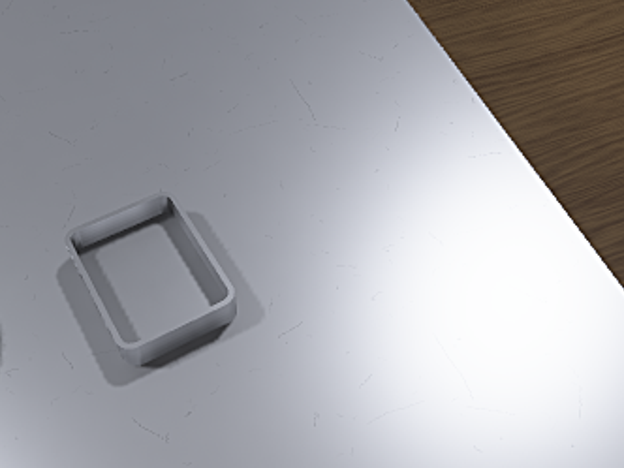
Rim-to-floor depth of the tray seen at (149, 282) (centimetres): 1.3
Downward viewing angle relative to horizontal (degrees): 52
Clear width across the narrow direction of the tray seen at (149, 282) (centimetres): 5.1
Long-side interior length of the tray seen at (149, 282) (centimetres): 7.0
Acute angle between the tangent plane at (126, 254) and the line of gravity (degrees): 90
